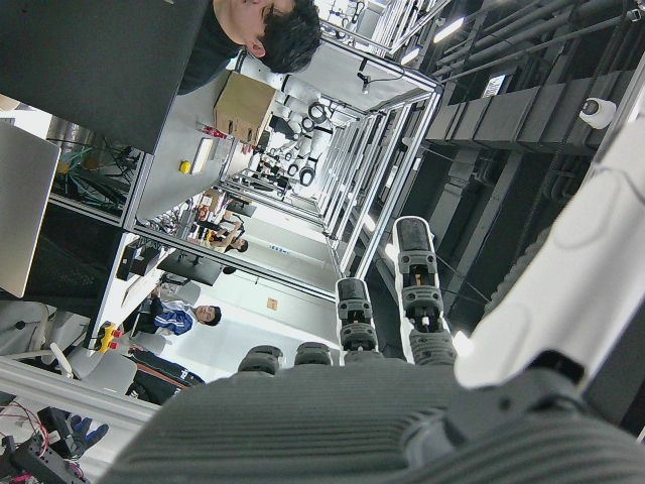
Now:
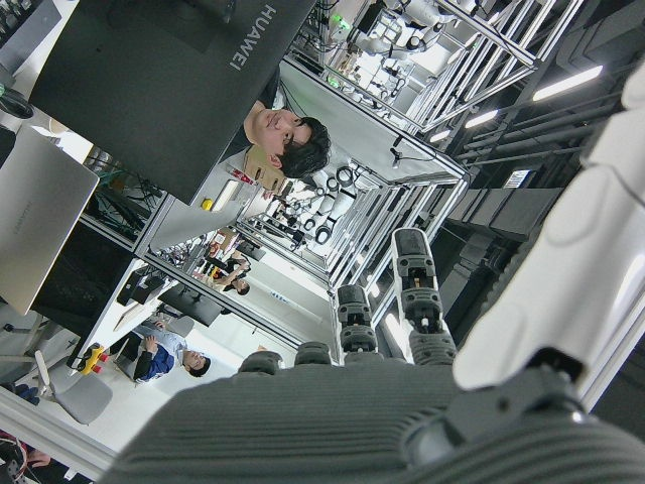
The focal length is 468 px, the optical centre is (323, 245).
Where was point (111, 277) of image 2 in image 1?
[106, 256]
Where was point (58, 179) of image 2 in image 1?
[20, 157]
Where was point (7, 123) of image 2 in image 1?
out of view
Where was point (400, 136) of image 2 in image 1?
[365, 59]
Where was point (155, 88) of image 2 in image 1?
[91, 38]
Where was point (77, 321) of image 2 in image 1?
[83, 304]
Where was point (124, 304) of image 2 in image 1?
[125, 278]
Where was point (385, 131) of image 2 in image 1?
[349, 57]
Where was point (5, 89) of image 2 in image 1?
out of view
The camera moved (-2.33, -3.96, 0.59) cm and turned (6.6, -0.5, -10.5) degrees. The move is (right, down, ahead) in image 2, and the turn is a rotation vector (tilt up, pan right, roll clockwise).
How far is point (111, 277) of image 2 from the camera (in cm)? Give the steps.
Same point in image 1: (106, 256)
Lens distortion: small
Without the rotation = (106, 256) rotated by (-6.6, 0.5, 10.5) degrees = (107, 270)
Parallax in y = 270 - 277 = -7 px, too small to triangulate
Depth ≈ 238.1 cm
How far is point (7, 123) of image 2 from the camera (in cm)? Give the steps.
Same point in image 1: out of view, so can't triangulate
Depth ≈ 84.6 cm
